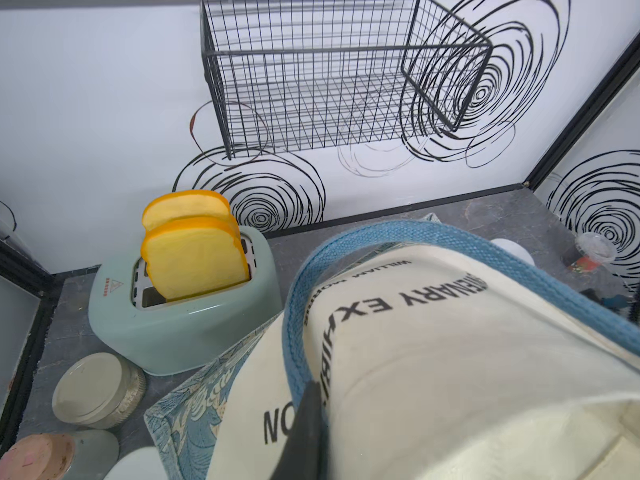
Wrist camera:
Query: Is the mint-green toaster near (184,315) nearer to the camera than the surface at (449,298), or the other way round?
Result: Of the surface at (449,298) and the mint-green toaster near (184,315), the shallower in depth is the surface at (449,298).
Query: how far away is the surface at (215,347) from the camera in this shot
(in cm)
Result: Looking through the camera, the surface at (215,347) is about 40 cm away.
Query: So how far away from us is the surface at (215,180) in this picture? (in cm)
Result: The camera's distance to the surface at (215,180) comes out to 51 cm.
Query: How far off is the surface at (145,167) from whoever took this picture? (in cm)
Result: The surface at (145,167) is at a depth of 46 cm.
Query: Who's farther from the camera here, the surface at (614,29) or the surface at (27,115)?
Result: Comparing how far the surface at (614,29) and the surface at (27,115) are from the camera, the farther is the surface at (614,29).
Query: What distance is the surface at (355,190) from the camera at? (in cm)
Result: From the viewpoint of this photo, the surface at (355,190) is 62 cm away.
